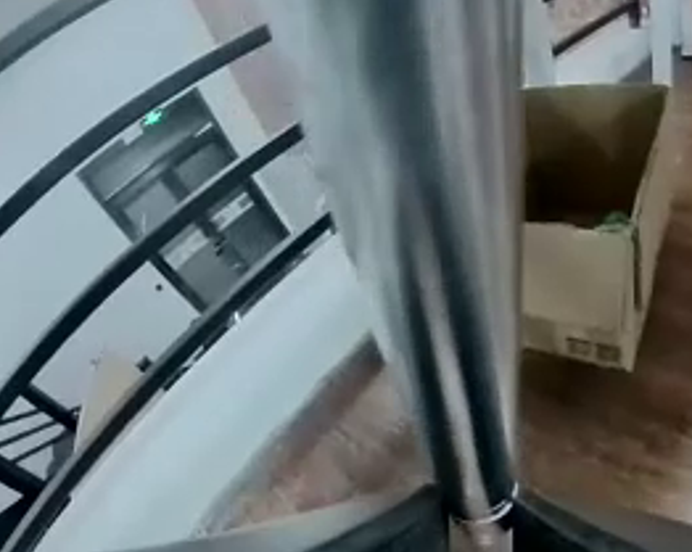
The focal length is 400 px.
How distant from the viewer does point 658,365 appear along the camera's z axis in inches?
15.78

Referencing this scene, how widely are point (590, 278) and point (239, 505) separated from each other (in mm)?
660

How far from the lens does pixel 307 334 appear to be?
0.725 meters

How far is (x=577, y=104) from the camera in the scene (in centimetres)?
55.3

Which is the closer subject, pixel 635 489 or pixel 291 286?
pixel 635 489

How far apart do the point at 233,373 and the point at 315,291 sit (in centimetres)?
20.1

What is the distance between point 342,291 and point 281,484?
1.131 feet

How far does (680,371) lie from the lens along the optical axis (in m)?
0.379

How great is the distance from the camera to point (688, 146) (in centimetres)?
64.2

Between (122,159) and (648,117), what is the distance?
4916 millimetres

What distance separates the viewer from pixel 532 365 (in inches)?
20.08

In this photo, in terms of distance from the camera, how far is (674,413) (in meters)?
0.352

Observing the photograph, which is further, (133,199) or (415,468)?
(133,199)

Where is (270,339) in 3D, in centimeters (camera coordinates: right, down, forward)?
(-13.4, 10.9, 72.3)

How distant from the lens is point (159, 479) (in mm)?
649

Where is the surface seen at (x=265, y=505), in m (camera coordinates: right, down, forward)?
(-0.150, 0.369, 0.623)

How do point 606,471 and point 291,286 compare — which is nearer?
point 606,471

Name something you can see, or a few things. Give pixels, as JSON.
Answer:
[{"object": "handle", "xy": [386, 59]}]
